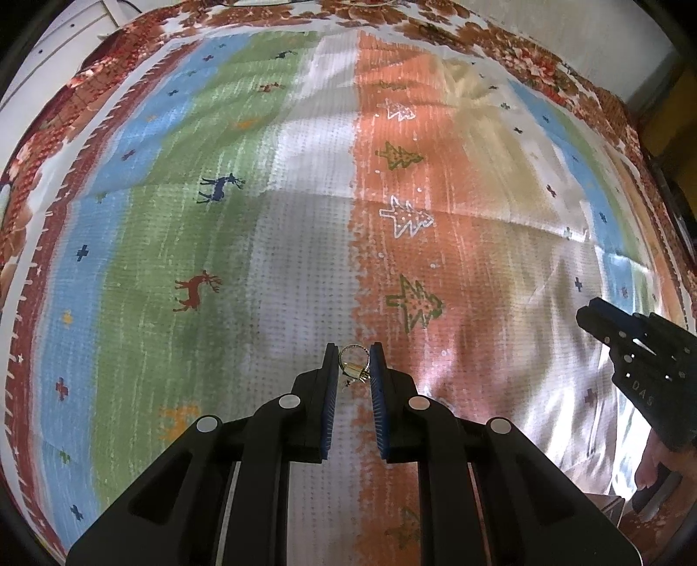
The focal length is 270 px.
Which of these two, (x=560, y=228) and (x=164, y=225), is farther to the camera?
(x=560, y=228)

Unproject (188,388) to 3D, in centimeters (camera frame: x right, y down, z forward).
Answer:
(-9.6, 5.9, 12.7)

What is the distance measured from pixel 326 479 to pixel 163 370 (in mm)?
115

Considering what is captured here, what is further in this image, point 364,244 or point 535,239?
point 535,239

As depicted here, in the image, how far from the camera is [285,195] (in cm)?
18.0

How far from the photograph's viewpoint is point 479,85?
307 mm

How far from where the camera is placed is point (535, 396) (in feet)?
0.52

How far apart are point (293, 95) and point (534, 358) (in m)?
0.34

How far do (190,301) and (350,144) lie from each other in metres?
0.18

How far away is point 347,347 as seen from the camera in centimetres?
15.1

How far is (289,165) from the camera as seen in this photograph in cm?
19.0

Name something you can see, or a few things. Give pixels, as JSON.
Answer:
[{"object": "tiny charm", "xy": [354, 365]}]

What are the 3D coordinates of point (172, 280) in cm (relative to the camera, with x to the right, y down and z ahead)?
(-11.8, -0.5, 14.6)

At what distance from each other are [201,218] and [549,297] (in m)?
0.29

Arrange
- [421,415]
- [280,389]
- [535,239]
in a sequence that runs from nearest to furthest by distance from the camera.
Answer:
[421,415]
[280,389]
[535,239]

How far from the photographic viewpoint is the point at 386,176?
202mm

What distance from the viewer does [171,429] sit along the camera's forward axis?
11.4 centimetres

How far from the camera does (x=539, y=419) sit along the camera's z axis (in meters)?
0.15
